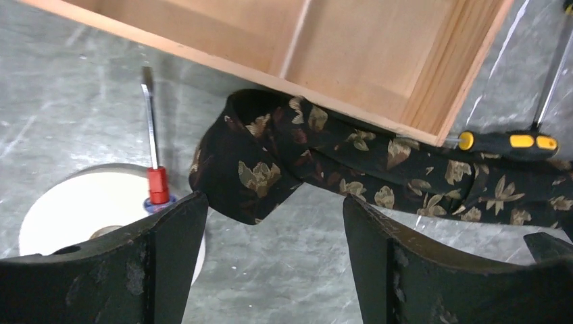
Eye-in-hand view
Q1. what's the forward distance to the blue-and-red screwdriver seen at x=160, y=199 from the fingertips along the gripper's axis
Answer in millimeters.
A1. 18mm

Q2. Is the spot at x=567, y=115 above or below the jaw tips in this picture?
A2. above

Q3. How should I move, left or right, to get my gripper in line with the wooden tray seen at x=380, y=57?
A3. right

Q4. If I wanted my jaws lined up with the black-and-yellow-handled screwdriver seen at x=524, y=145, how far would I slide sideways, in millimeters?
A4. 198mm to the right

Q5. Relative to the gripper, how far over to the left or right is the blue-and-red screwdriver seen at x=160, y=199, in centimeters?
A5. 7.4cm to the left

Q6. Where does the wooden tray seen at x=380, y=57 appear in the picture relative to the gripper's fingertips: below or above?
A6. above

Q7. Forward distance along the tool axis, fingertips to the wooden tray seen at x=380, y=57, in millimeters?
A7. 110mm

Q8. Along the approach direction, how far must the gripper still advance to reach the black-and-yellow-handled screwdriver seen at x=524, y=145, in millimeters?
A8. 80mm

